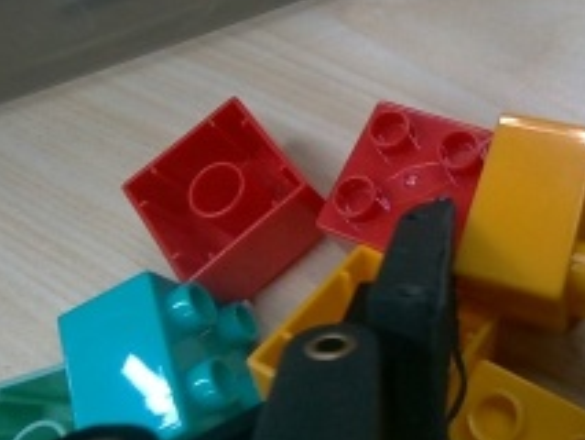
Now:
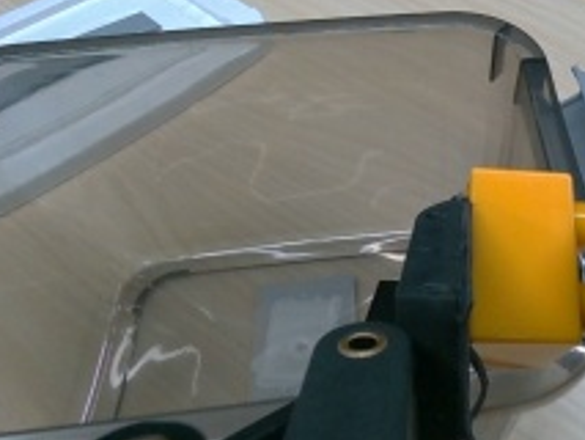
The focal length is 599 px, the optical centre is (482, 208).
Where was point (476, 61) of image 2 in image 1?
out of view
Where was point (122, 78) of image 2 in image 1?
out of view
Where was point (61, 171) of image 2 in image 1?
out of view
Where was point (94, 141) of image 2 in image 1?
out of view
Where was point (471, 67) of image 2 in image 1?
out of view
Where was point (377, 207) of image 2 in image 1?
out of view
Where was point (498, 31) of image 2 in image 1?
out of view
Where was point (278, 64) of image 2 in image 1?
out of view
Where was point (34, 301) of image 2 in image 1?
out of view
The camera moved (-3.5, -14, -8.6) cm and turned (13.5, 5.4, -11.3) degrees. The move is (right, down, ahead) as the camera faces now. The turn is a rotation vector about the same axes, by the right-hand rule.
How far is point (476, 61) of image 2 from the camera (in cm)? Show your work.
In image 1: out of view, so can't triangulate
Depth ≈ 25.3 cm
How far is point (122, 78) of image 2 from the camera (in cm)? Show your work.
In image 1: out of view, so can't triangulate
Depth ≈ 24.4 cm
